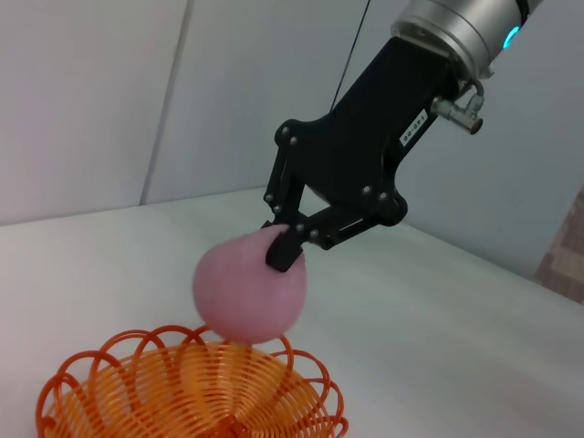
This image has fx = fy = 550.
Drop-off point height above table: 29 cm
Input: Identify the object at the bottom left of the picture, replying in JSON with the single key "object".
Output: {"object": "basket"}
Input: I'd like to know which is nearer the camera: the basket near (186, 389) or the pale wall near (109, 91).
Output: basket
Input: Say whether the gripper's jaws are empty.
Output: No, they aren't empty.
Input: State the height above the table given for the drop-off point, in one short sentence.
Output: The drop-off point is 29 cm above the table.
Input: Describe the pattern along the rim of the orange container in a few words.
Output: Open, overlapping loops
